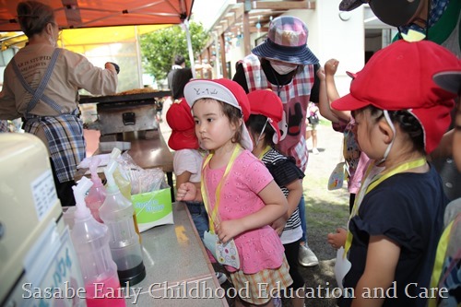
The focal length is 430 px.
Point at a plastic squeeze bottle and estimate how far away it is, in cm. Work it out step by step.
Location: (94, 254)
Edge pixels: (78, 182), (107, 306)
Size in pixels = √((107 − 78)² + (306 − 182)²) = 127 px
Real size ≈ 30.6 cm
Distance = focal length × real size / size in pixels = 430 × 30.6 / 127 = 103.6 cm
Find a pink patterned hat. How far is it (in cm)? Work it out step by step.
Location: (287, 41)
Edge pixels: (267, 37), (316, 57)
Size in pixels = √((316 − 267)² + (57 − 37)²) = 53 px
Real size ≈ 24.6 cm
Distance = focal length × real size / size in pixels = 430 × 24.6 / 53 = 199.6 cm
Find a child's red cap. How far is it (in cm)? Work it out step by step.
Location: (267, 108)
Edge pixels: (257, 89), (279, 139)
Size in pixels = √((279 − 257)² + (139 − 89)²) = 55 px
Real size ≈ 22.0 cm
Distance = focal length × real size / size in pixels = 430 × 22.0 / 55 = 172.0 cm
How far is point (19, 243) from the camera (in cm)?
71.3
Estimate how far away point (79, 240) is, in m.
1.006
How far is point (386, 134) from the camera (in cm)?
115.9
